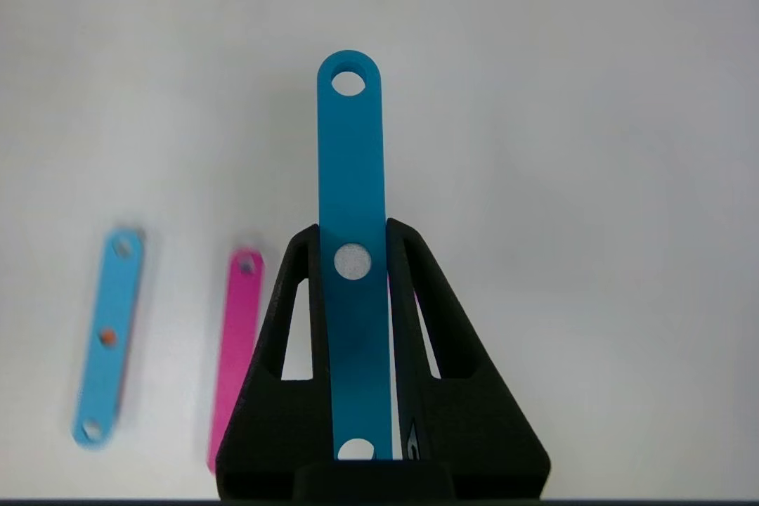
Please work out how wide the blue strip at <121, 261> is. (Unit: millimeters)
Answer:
Just about 21 millimeters.
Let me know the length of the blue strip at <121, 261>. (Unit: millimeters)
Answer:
Roughly 121 millimeters at its longest.
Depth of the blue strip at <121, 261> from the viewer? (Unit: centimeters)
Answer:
About 25.4 centimeters from the camera.
